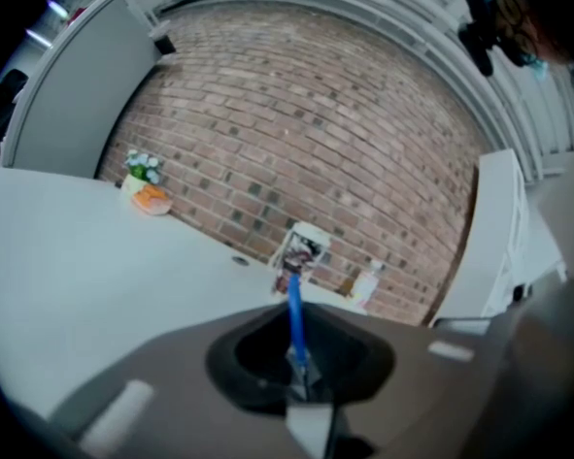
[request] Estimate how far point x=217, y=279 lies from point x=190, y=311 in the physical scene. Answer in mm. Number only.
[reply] 113
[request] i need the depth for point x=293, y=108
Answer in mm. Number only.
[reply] 485
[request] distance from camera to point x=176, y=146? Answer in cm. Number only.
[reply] 49
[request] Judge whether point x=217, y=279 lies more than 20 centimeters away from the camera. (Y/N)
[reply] Y.
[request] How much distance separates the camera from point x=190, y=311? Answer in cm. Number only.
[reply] 19
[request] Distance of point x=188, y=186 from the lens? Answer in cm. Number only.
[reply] 51
